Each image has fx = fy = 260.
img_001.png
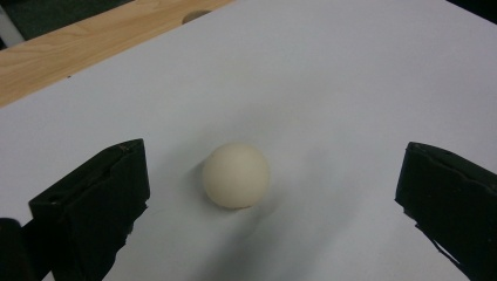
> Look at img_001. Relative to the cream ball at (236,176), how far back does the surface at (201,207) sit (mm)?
~24 millimeters
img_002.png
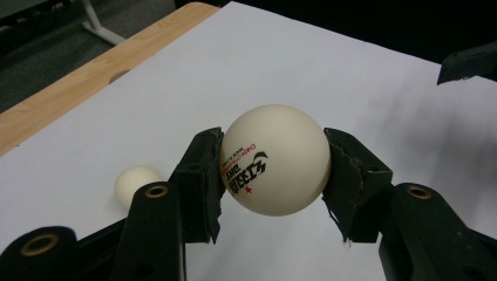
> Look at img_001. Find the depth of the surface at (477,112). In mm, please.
~227 millimeters
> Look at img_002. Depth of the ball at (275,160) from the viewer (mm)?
~67 millimeters
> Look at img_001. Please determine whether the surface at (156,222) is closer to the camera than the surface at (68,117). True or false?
true
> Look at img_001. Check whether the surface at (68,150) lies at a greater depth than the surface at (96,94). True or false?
false
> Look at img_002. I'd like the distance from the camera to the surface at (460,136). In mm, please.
~284 millimeters
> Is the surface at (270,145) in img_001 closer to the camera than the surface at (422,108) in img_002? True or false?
true
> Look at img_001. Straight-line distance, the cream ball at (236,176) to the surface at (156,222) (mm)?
~61 millimeters
